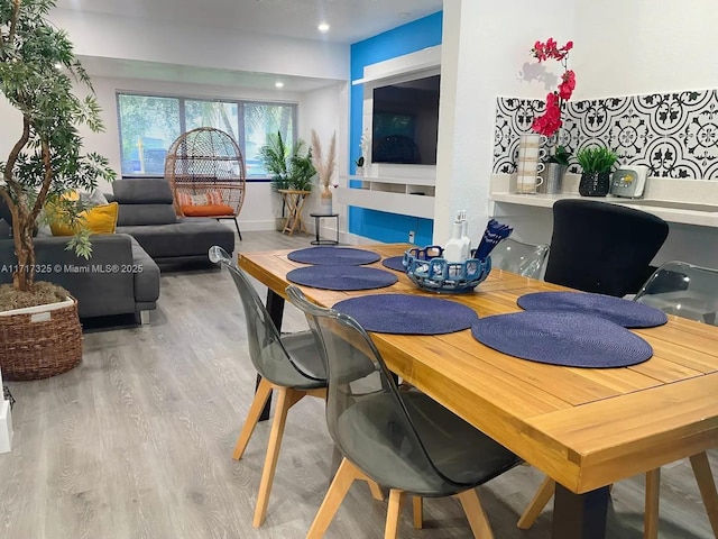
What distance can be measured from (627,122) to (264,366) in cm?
220

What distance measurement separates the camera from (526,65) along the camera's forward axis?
286 cm

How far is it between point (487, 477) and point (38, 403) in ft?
6.95

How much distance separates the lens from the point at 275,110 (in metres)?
8.09

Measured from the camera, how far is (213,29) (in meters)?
5.70

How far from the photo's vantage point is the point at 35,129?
2.46 m

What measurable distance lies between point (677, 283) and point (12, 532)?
2.13 metres

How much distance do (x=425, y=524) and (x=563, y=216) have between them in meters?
1.35

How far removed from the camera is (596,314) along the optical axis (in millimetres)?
1347

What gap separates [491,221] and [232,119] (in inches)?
271

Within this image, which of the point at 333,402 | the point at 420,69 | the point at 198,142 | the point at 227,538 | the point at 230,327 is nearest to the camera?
the point at 333,402

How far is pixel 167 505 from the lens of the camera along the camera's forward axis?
5.64 feet

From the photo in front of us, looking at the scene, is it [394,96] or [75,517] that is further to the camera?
[394,96]

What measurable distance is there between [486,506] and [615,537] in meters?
0.38

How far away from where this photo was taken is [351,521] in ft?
5.49

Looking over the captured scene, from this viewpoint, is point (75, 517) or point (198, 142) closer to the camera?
point (75, 517)

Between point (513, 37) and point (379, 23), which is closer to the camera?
point (513, 37)

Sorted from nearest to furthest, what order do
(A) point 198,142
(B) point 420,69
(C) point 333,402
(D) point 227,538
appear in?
(C) point 333,402, (D) point 227,538, (B) point 420,69, (A) point 198,142

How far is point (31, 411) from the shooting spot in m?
2.33

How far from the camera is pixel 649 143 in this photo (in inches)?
103

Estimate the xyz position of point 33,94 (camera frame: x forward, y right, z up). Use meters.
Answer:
(2.39, -1.44, 0.77)

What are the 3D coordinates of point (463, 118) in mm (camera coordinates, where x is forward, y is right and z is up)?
(2752, 534, 769)

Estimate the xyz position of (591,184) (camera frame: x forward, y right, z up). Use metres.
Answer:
(2.64, 1.14, 0.41)
